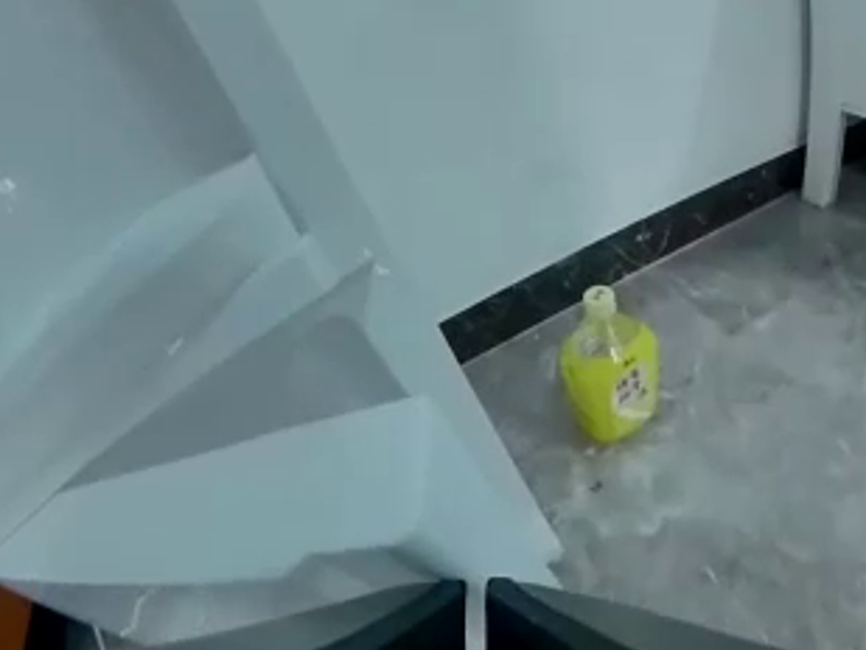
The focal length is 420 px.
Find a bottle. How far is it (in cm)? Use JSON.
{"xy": [612, 354], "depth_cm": 41.7}
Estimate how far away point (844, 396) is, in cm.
44.2
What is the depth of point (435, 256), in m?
0.557
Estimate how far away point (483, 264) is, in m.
0.591
